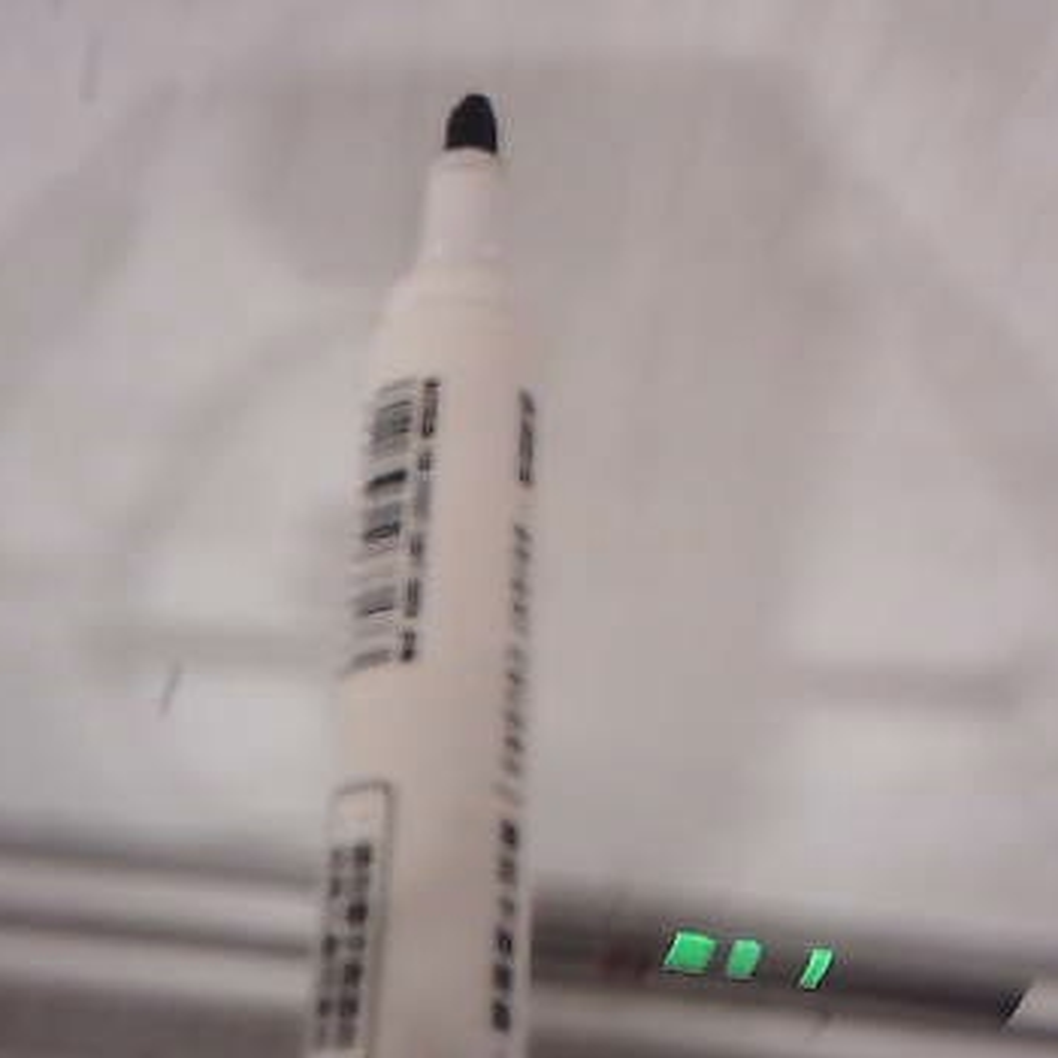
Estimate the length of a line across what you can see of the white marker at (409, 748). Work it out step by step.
Actual span: about 1.3 cm
Opposite edges: (337, 746), (527, 752)
Apparent span = sqrt((527 - 337)^2 + (752 - 746)^2) = 190 px
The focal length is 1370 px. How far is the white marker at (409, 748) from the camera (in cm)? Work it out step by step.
Depth = focal length * actual span / apparent span = 1370 * 1.3 / 190 = 9.4 cm
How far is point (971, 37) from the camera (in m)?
0.177
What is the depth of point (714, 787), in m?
0.298
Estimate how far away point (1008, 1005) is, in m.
0.352
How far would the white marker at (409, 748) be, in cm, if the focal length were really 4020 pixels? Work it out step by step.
Depth = focal length * actual span / apparent span = 4020 * 1.3 / 190 = 27.5 cm
